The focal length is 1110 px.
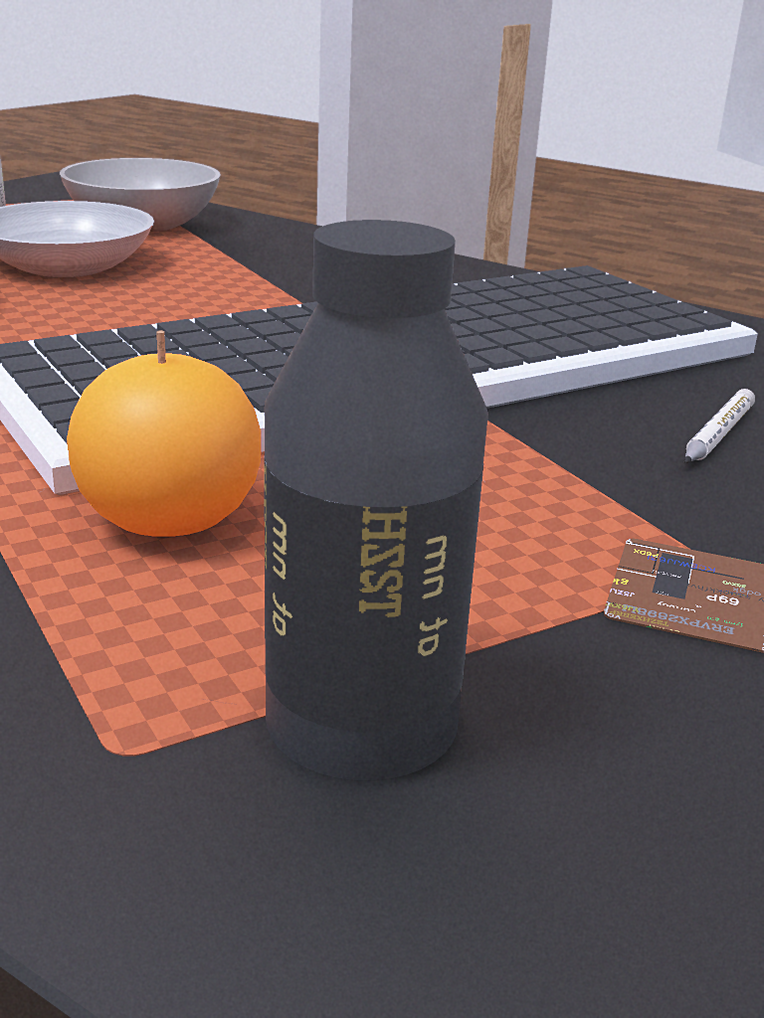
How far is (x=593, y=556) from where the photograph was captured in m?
0.38

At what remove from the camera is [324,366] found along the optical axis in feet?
0.77

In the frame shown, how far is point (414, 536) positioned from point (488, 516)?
159 mm

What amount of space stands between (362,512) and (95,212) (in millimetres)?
513

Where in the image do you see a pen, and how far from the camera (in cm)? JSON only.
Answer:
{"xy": [719, 425], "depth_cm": 46.1}

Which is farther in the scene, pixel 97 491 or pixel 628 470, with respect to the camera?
pixel 628 470

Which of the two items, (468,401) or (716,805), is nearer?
(468,401)

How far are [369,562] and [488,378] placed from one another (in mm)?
253

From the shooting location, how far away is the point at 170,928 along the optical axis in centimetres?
22.9

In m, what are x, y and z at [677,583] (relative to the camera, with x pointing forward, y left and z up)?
(0.360, -0.096, -0.024)

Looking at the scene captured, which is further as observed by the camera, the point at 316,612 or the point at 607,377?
the point at 607,377

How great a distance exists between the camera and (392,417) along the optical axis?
0.755 feet

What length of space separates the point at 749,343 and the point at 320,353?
0.39 m

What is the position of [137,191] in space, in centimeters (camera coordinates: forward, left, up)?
(69.1, 15.2, 19.8)

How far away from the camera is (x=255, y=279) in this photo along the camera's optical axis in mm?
646

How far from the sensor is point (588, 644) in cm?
32.9

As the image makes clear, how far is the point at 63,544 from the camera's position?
0.37 metres

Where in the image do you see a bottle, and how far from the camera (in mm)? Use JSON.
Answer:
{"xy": [371, 509], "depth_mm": 236}

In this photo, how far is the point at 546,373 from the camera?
0.49m
